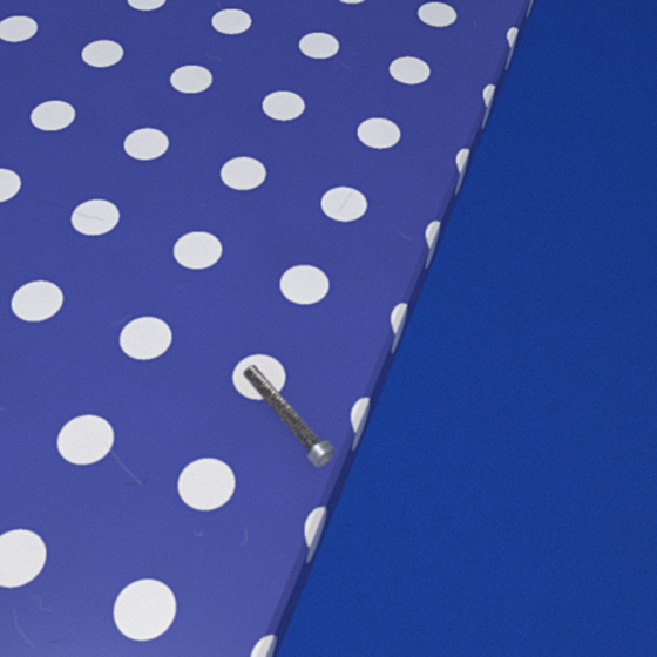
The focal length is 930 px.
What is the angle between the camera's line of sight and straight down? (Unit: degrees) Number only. 35
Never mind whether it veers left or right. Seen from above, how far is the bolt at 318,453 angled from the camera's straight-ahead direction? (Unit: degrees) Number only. 42
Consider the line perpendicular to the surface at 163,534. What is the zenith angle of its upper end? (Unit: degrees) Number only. 0
